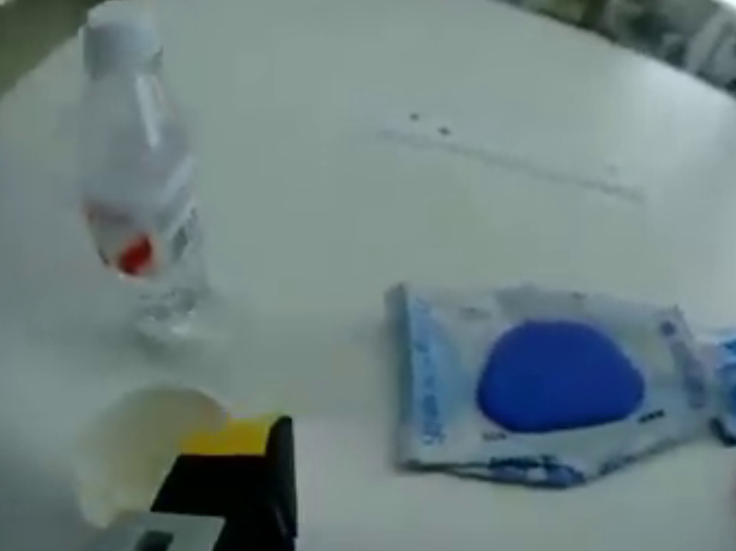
Which has the larger distance to the camera, the surface at (610, 443) or the surface at (268, 57)? Tell me briefly. The surface at (268, 57), I'd say.
Where along the depth axis is the surface at (299, 107), counting from the camera? Round it. Tell me briefly. About 43 cm.
The surface at (554, 547) is it farther from camera than the surface at (414, 90)? No
Find the depth of the surface at (164, 366). Round it. Tell me briefly. Roughly 25 cm from the viewpoint.
What is the depth value of the surface at (216, 72)? Round it. Tell me briefly. 44 cm.
